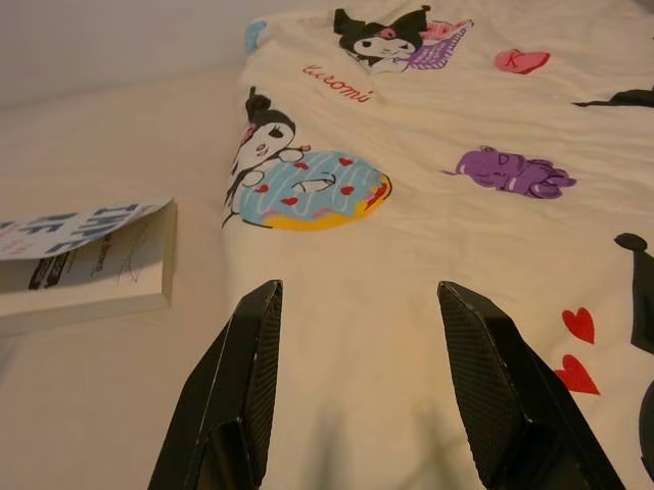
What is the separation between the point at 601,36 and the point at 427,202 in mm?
458

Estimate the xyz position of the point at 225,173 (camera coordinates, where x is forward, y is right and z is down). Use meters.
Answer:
(0.478, -0.117, -0.080)

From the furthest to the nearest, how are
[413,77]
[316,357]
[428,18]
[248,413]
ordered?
1. [428,18]
2. [413,77]
3. [316,357]
4. [248,413]

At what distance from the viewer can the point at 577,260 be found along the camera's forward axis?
0.28 meters

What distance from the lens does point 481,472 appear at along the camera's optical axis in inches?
3.29

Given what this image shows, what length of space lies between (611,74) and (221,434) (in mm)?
633

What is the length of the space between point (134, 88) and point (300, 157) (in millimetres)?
567

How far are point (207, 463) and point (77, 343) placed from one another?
301 mm

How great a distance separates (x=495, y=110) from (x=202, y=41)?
612 millimetres

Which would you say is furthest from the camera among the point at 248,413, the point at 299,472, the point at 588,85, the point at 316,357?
the point at 588,85

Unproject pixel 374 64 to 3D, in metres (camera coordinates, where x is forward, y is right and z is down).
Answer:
(0.663, 0.076, -0.285)

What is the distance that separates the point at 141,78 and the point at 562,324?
88.8 centimetres

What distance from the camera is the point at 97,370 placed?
0.29 metres

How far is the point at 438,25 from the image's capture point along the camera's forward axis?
730 millimetres

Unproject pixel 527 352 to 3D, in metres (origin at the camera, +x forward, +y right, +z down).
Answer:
(0.079, 0.039, 0.021)

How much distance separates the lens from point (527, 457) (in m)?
0.07

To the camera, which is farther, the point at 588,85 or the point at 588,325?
the point at 588,85

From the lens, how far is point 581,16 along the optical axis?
64.3 cm

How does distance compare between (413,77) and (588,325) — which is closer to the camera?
(588,325)

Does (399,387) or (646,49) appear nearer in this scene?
(399,387)

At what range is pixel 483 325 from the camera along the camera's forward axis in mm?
86

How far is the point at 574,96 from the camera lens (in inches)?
19.67

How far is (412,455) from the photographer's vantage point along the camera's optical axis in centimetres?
20.5
